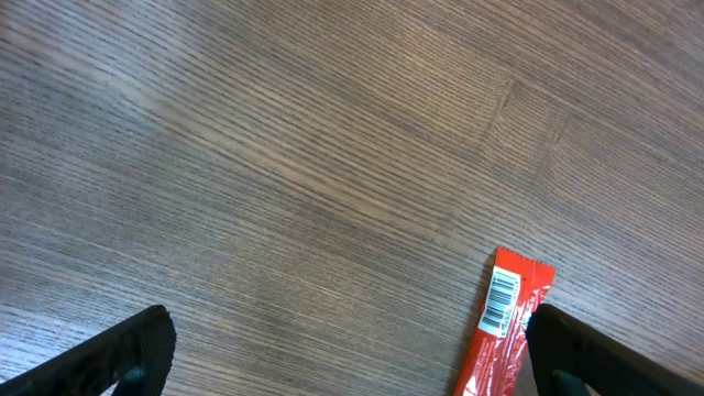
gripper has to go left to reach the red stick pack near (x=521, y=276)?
No
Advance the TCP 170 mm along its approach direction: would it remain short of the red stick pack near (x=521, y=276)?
No
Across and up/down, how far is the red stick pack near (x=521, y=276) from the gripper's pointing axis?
Right by 87 mm, down by 44 mm
